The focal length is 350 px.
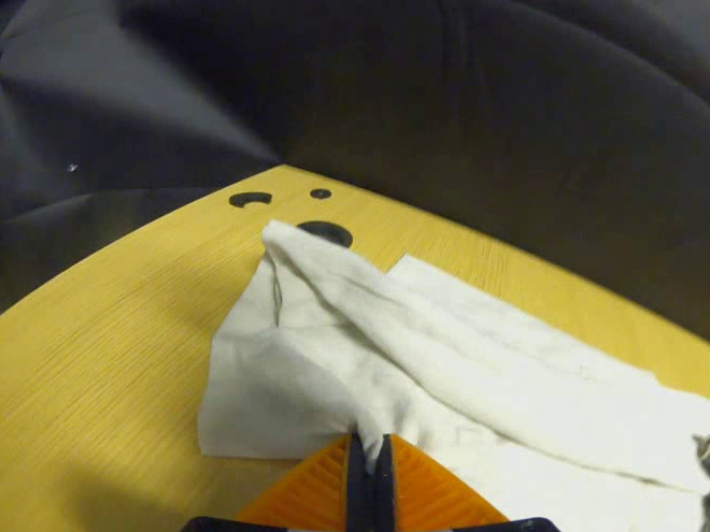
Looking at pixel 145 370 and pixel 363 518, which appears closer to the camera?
pixel 363 518

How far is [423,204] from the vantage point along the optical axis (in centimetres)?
36.0

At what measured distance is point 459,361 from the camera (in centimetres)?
17.8

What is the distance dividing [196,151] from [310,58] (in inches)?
7.85

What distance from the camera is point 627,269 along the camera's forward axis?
275 millimetres

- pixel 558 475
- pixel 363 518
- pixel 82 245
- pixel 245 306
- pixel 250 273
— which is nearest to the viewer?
pixel 363 518

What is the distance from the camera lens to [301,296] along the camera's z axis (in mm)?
210

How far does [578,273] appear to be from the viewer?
1.040 feet

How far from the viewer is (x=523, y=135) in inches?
9.91

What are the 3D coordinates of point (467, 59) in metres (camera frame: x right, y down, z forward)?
(0.087, -0.194, 0.223)

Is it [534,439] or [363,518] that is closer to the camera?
[363,518]

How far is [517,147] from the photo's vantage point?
0.861ft

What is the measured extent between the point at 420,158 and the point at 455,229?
9.4 centimetres

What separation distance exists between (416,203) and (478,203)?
0.068 m

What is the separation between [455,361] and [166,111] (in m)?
0.440

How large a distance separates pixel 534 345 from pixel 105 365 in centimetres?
27.5

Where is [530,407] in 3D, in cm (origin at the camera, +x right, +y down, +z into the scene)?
(9.9, 9.0, 16.1)

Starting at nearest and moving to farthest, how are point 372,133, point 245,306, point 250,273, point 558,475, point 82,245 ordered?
point 558,475, point 245,306, point 250,273, point 372,133, point 82,245

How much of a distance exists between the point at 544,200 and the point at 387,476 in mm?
296

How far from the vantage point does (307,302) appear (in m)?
0.207

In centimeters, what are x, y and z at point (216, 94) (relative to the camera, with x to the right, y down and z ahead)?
(-16.6, -23.5, 34.0)

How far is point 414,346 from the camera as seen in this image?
18.2cm

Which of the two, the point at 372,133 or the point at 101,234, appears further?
the point at 101,234
